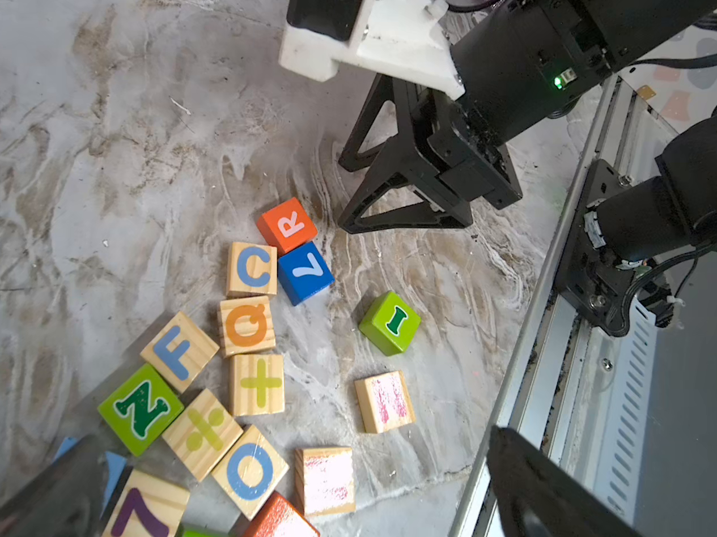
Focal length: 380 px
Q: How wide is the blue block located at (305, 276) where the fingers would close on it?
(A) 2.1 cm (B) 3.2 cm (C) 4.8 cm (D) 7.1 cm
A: B
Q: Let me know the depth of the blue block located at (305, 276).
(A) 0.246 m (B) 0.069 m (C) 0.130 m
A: A
